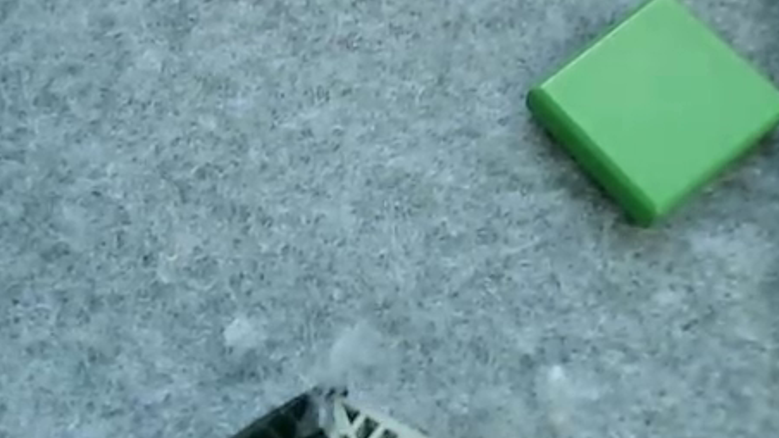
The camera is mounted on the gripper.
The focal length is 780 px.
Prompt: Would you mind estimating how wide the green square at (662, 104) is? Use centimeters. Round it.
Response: approximately 4 centimeters

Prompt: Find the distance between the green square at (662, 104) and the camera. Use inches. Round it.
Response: approximately 6 inches

